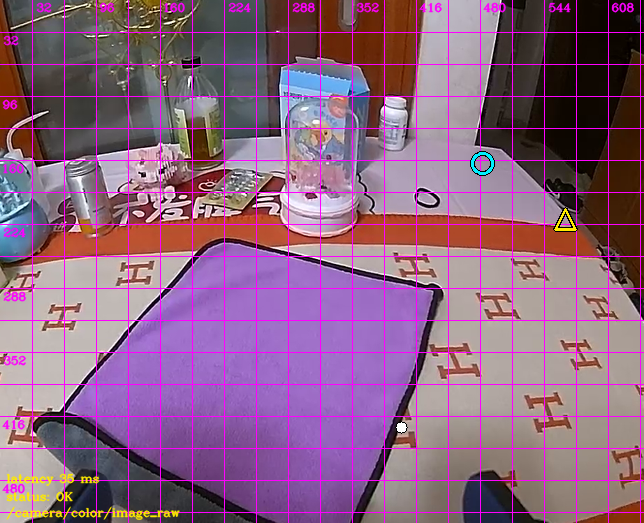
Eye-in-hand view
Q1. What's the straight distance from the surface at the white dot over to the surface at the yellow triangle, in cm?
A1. 53.8 cm

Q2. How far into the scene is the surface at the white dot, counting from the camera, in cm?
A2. 35.7 cm

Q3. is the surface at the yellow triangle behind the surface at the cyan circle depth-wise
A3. no

